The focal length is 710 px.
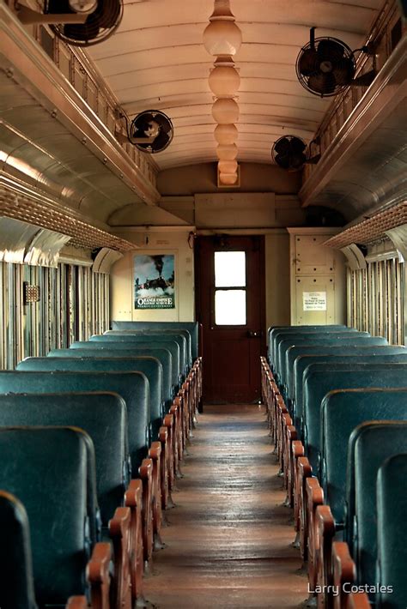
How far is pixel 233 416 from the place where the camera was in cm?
1183

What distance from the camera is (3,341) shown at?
688cm

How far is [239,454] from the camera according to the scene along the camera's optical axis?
328 inches

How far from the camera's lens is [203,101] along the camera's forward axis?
9.13 m

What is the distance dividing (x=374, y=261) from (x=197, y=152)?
149 inches

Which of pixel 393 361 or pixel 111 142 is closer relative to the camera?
pixel 393 361

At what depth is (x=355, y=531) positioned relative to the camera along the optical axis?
292 cm

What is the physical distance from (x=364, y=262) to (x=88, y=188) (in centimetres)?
447

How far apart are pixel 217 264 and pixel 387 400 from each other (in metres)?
10.1

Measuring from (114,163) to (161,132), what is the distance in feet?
2.17

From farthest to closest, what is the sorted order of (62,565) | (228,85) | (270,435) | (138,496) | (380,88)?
(270,435) → (228,85) → (380,88) → (138,496) → (62,565)

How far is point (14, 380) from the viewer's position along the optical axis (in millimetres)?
4695

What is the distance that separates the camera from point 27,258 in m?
7.40

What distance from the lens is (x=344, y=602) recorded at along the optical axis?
2662mm

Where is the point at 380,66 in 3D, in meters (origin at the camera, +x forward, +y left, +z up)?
(5.96, -1.49, 2.00)

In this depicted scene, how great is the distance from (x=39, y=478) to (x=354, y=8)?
4.83 m

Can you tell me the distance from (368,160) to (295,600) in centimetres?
556

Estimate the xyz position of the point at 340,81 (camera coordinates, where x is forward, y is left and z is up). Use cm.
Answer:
(591, -114, 186)

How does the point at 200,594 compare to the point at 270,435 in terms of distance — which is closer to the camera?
the point at 200,594

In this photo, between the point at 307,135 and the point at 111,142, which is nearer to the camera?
the point at 111,142

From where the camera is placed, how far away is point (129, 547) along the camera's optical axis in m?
3.33

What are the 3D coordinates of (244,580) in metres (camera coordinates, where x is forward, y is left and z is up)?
(4.30, -0.25, -1.67)

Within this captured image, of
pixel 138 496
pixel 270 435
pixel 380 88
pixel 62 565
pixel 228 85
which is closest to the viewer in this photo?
pixel 62 565
